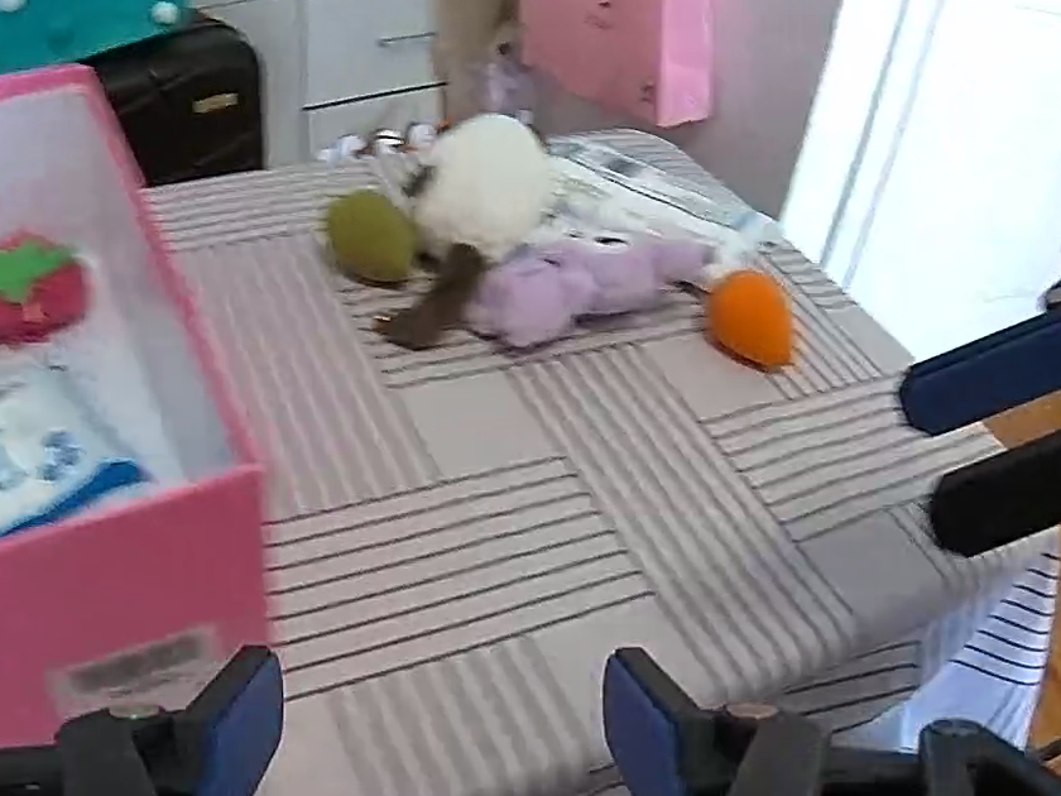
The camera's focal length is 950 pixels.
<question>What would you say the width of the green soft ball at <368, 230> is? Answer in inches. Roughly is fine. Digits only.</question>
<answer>2</answer>
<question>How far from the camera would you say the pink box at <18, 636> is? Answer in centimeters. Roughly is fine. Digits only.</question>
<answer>22</answer>
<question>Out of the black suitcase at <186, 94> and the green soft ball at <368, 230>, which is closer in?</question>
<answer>green soft ball</answer>
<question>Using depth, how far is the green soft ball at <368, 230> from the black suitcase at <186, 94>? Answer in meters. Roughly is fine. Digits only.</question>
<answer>0.68</answer>
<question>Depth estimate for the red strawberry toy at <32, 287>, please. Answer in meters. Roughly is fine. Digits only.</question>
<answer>0.40</answer>
